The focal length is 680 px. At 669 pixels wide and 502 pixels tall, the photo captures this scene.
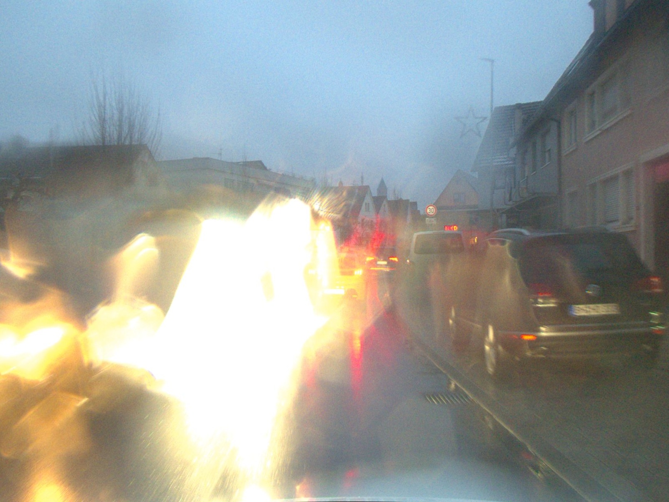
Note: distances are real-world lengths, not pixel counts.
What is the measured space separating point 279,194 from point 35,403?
73.8m

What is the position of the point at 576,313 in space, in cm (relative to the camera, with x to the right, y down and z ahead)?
(258, 63, 714)

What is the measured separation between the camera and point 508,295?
7437mm

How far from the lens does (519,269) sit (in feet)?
24.2

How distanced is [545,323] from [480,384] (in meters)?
1.09

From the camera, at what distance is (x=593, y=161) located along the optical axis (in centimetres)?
2180

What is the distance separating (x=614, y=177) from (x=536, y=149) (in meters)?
11.1

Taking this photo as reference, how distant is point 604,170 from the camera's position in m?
20.6

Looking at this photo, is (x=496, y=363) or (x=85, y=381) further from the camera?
(x=496, y=363)

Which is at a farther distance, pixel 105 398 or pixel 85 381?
pixel 105 398

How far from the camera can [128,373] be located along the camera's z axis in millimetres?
8164

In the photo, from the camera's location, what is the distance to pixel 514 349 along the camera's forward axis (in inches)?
289

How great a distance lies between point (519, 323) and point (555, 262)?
0.75 m

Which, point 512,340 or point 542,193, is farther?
point 542,193

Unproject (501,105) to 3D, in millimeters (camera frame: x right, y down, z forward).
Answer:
(12580, -10427, 50559)

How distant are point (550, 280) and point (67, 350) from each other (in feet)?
16.3

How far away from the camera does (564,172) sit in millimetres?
25723

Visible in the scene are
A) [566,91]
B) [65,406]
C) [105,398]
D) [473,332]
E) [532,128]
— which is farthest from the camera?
[532,128]

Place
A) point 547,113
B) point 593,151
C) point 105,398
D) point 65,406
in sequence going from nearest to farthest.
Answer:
point 65,406 < point 105,398 < point 593,151 < point 547,113

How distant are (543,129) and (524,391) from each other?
2373cm

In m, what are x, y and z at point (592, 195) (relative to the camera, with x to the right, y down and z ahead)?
(8.54, -1.77, 22.20)

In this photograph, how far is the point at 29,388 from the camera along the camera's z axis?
650cm

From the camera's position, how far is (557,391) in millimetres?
7176
